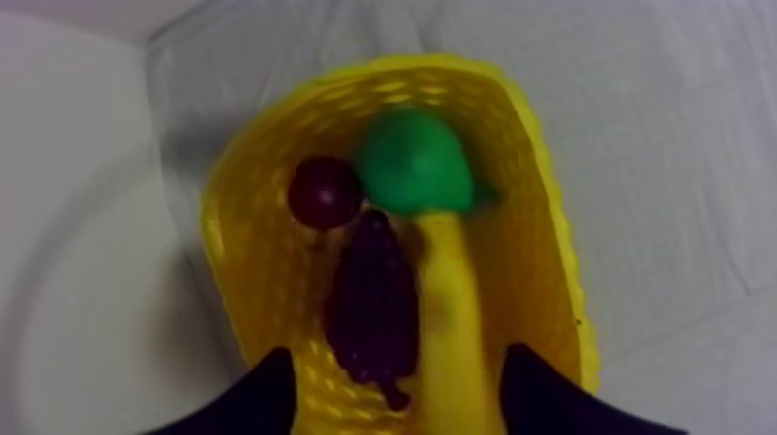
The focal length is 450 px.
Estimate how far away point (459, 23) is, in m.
0.302
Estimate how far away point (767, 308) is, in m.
0.268
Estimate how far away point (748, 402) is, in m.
0.281
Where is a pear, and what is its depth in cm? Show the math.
Location: (414, 163)
Edge pixels: (355, 160), (467, 160)
Span in the image = 467 − 355 = 112 px
Actual span ≈ 6.7 cm
Distance = focal length × actual span ÷ span in the image = 450 × 6.7 ÷ 112 = 26.9 cm
